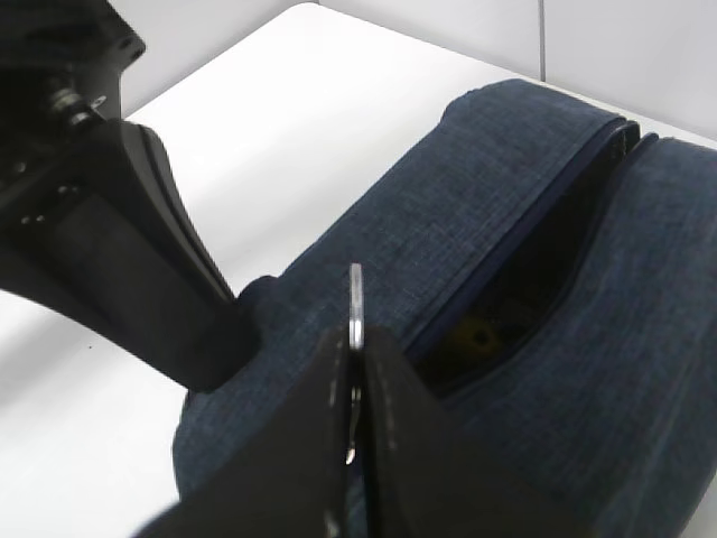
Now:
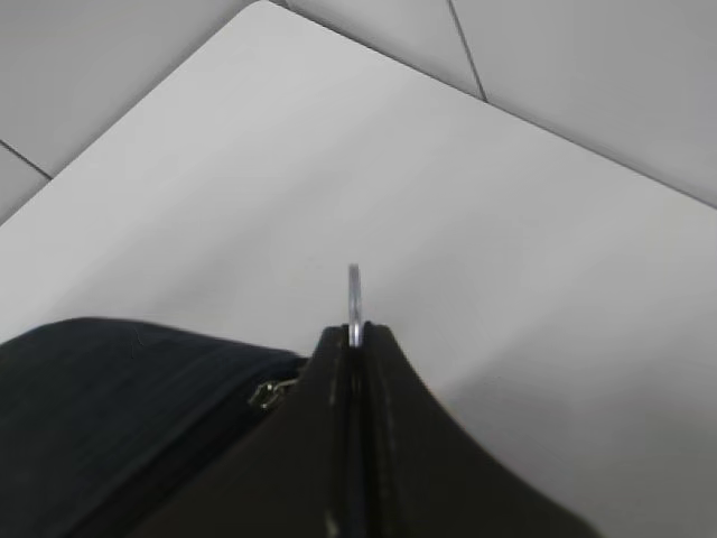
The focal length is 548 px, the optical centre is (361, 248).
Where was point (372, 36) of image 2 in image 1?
[434, 34]
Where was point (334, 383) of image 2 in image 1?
on the gripper
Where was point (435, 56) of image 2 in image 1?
[501, 48]
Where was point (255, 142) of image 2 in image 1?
[334, 108]
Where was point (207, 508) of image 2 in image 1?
on the gripper
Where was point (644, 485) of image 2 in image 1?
out of view
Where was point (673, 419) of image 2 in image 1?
out of view
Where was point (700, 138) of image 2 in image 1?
out of view
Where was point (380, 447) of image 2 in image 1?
on the gripper
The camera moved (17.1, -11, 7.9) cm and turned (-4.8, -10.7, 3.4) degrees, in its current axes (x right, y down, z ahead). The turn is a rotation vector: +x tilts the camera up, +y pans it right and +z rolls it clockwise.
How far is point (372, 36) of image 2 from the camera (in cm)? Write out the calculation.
Same point in image 1: (434, 34)
Lens distortion: small
Corrected for the turn = (434, 34) rotated by (4.8, 10.7, -3.4) degrees = (532, -39)
Parallax in x = 532 − 372 = 160 px
Pixels from centre = 532 − 361 = 171 px
Depth = (focal length × move right − pixels from centre × move ahead) ÷ parallax = (548 × 17.1 − 171 × 7.9) ÷ 160 = (9370.8 − 1350.9) ÷ 160 = 8019.9 ÷ 160 = 50.1 cm
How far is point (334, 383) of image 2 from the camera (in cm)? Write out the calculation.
Same point in image 1: it moves with the camera, so can't triangulate
Depth by eye ≈ 9.2 cm
